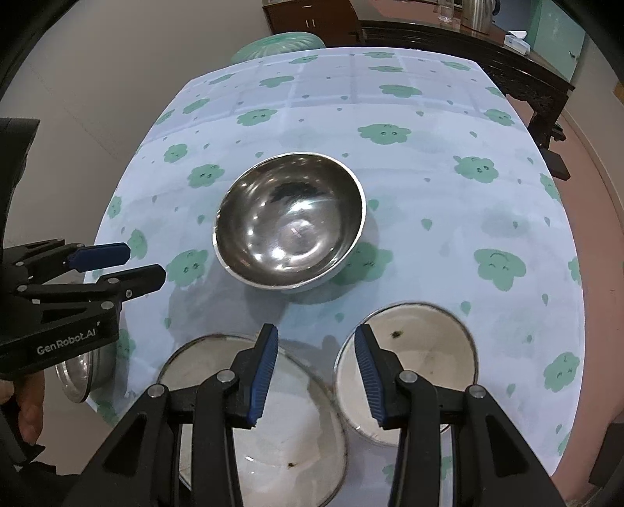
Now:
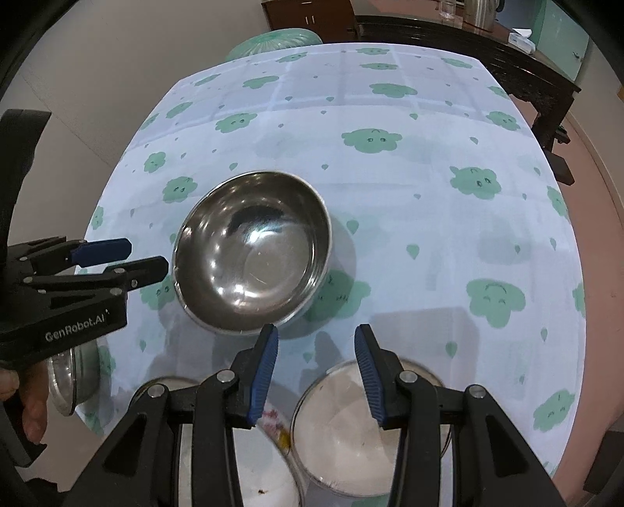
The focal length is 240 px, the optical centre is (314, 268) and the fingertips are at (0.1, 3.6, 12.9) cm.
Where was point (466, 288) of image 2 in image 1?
[474, 255]
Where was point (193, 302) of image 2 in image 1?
[233, 265]
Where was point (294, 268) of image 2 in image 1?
[328, 237]
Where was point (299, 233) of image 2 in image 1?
[331, 206]
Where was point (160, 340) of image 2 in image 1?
[188, 314]
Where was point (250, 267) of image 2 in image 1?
[288, 235]
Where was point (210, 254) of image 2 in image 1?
[249, 224]
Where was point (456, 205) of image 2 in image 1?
[461, 187]
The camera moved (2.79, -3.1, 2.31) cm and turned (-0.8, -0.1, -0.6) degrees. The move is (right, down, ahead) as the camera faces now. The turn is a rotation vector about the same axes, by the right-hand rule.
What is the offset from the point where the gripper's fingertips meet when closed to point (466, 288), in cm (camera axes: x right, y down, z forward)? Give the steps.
In image 1: (474, 255)
Lens distortion: too large to triangulate
Depth by eye ≈ 17.7 cm
Right of the camera ≈ 13.2 cm
Down from the camera ≈ 1.7 cm
Offset = (right, down, depth) − fingertips = (13.2, 1.7, 17.7) − (0.1, 3.6, 12.9) = (13.1, -1.9, 4.8) cm
Is that point where the fingertips would close? no
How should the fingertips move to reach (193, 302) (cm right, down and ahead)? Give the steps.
In image 1: (233, 265)
Lens distortion: too large to triangulate
Depth by eye ≈ 16.3 cm
Right of the camera ≈ -9.1 cm
Down from the camera ≈ 2.6 cm
Offset = (right, down, depth) − fingertips = (-9.1, 2.6, 16.3) − (0.1, 3.6, 12.9) = (-9.2, -1.0, 3.4) cm
Is that point where the fingertips would close? no
